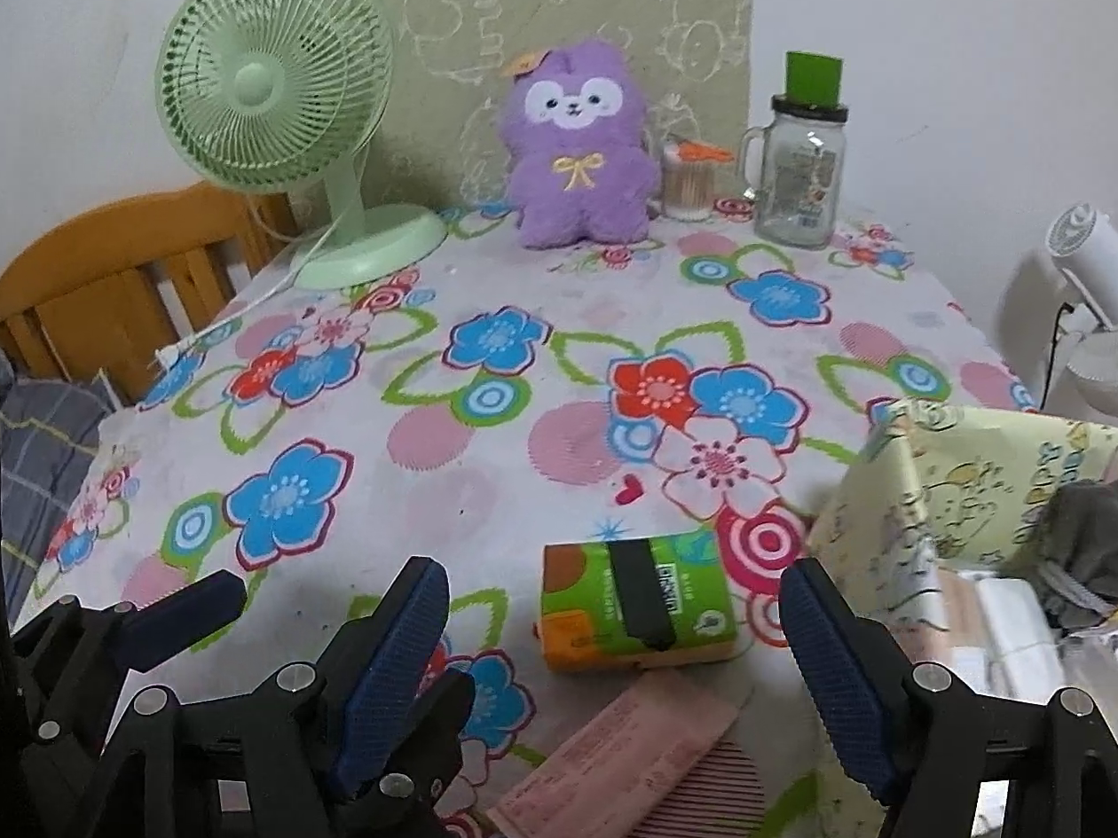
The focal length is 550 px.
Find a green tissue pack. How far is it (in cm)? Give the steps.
Location: (635, 598)
Endpoints: (540, 612), (729, 593)
Size in pixels = √((729 − 540)² + (612 − 593)²) = 190 px
Physical size ≈ 7.1 cm
Distance = focal length × physical size ÷ size in pixels = 550 × 7.1 ÷ 190 = 20.6 cm
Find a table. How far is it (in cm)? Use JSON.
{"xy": [475, 489], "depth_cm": 27.2}
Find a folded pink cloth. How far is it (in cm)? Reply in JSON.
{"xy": [617, 766], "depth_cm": 16.2}
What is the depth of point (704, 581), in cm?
20.2
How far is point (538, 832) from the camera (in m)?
0.145
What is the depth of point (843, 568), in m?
0.163
